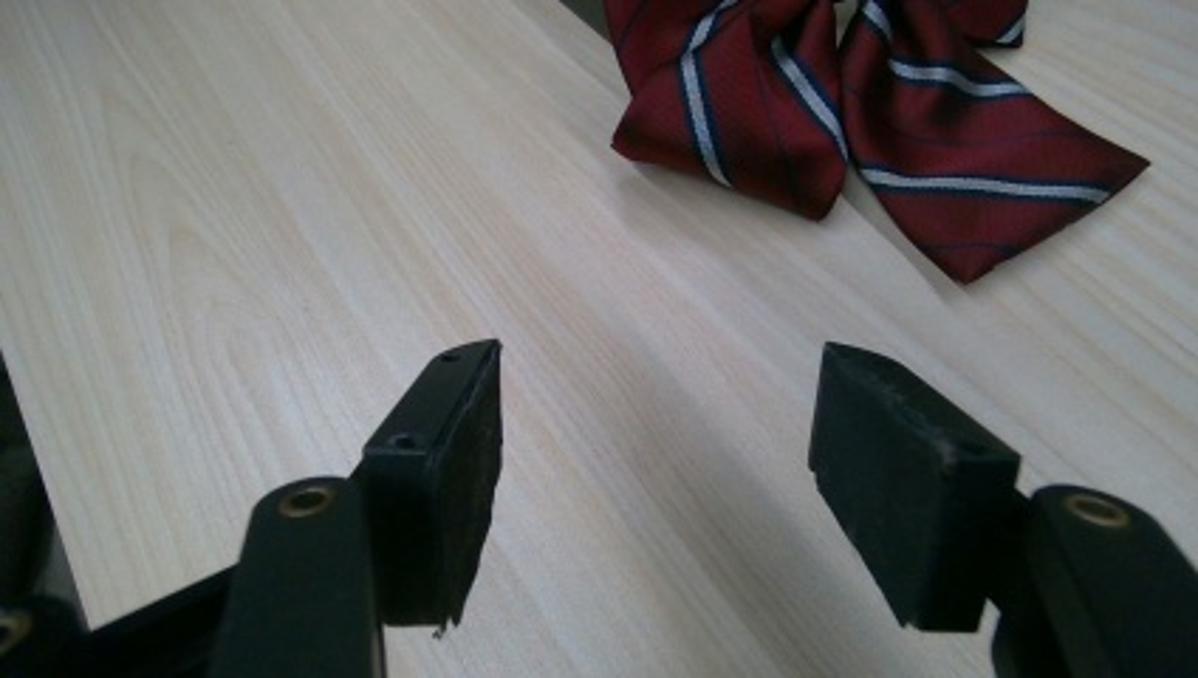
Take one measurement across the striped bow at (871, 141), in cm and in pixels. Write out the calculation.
Physical size ≈ 13.5 cm
Edge pixels: (614, 141), (1108, 141)
Size in the image = 1108 - 614 = 494 px
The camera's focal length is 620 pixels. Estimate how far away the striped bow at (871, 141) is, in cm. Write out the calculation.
Distance = focal length · physical size / size in the image = 620 · 13.5 / 494 = 16.9 cm
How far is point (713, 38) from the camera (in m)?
0.162
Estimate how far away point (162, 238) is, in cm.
21.4
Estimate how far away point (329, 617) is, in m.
0.052
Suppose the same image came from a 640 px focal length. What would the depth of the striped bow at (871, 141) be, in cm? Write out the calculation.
Distance = focal length · physical size / size in the image = 640 · 13.5 / 494 = 17.5 cm
